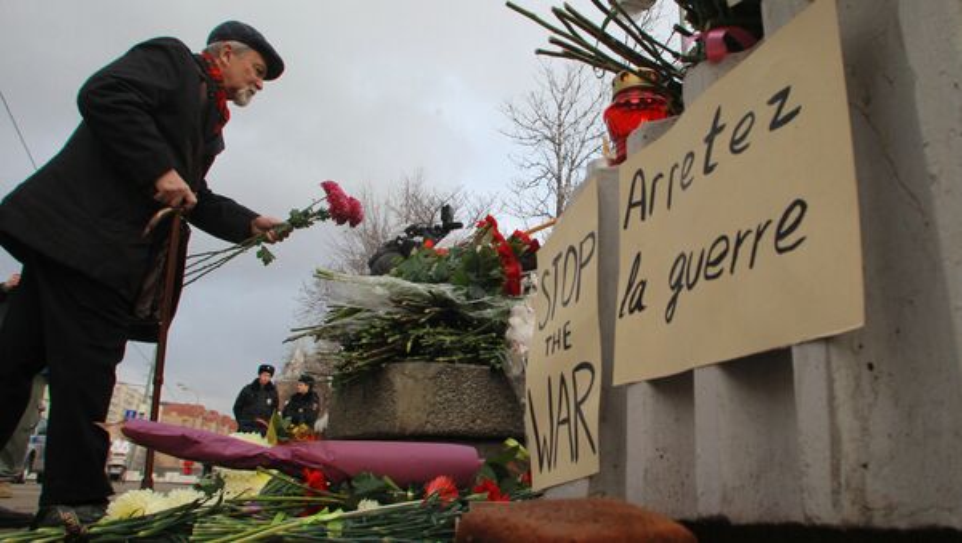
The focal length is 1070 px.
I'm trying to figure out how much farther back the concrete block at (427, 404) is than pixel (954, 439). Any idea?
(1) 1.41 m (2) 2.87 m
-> 1
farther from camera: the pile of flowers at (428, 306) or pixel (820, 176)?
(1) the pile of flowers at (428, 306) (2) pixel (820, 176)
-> 1
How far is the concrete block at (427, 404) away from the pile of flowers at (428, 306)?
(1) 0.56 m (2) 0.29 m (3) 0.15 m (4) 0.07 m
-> 2
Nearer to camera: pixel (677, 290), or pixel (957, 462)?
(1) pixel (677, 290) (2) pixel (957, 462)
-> 2
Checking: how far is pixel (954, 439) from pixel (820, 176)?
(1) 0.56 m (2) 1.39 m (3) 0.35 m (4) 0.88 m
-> 3
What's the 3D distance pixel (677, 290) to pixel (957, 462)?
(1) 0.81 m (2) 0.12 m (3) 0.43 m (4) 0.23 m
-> 3
